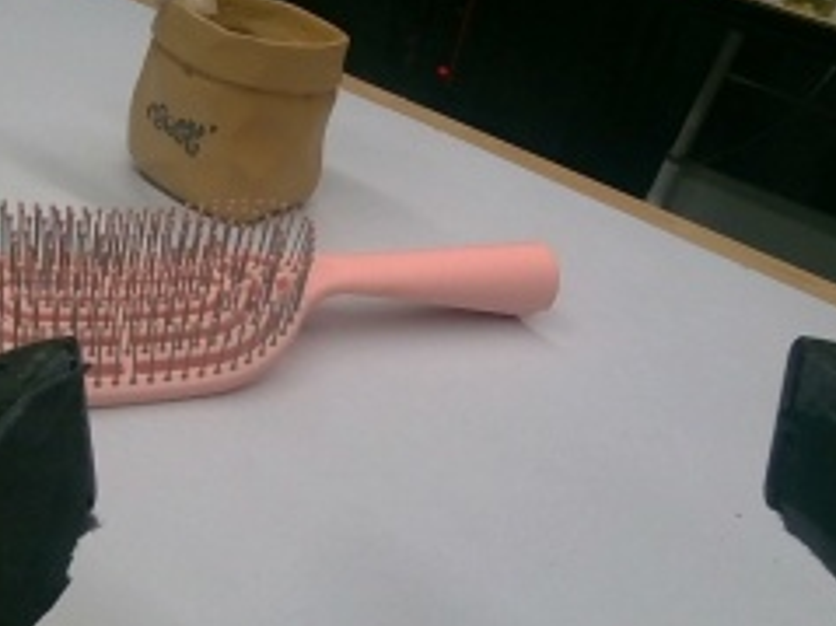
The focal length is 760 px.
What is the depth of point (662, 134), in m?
1.599
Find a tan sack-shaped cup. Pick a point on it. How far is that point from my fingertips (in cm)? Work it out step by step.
Where the fingertips would meet: at (426, 362), depth: about 11.2 cm
Tan sack-shaped cup: at (239, 71), depth: about 28.1 cm
Ahead = object depth - fingertip depth = 28.1 - 11.2 = 16.9 cm
Right of the fingertips: about -5.5 cm
Down from the fingertips: about -9.7 cm
Distance = sqrt(ahead^2 + right^2 + down^2) = sqrt(16.9^2 + (-5.5)^2 + (-9.7)^2) = 20.2 cm
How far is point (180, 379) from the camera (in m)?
0.217
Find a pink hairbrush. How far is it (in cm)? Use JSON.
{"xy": [183, 292], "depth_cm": 22.6}
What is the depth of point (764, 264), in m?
0.480
